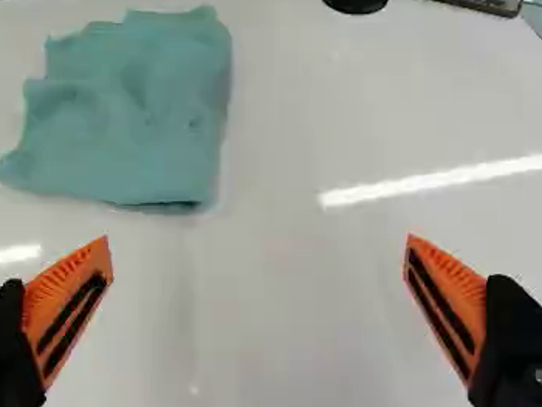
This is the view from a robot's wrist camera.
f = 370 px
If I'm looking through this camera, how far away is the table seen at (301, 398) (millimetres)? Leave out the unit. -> 247
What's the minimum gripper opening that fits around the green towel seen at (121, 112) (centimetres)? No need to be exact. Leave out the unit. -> 20
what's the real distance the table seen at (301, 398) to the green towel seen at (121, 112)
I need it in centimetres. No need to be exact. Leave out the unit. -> 28
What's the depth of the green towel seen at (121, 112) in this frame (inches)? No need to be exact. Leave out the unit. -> 14
